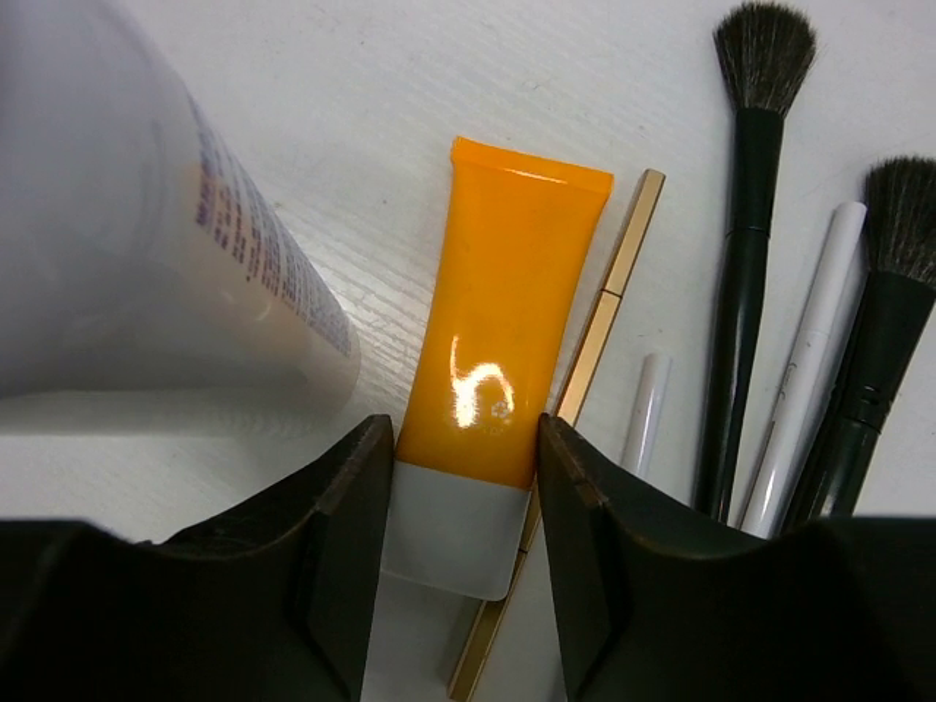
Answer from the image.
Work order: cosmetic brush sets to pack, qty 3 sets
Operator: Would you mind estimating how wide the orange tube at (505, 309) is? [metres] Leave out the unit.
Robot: 0.033
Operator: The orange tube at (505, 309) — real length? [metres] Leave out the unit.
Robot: 0.110
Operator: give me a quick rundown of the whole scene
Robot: A black two-finger gripper is around the capped end of an orange tube on a white surface. A gold pencil-like stick, two thin pale sticks and two black brushes lie to the right. A large, blurry, pale container with printed text fills the upper left.
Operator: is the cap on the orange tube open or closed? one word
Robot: Closed
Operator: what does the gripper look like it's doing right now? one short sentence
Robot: It looks to be picking up or placing a squeeze tube among some cosmetic items.
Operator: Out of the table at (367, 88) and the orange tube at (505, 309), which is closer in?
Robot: orange tube
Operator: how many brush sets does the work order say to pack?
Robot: The work order says to pack 3 sets.
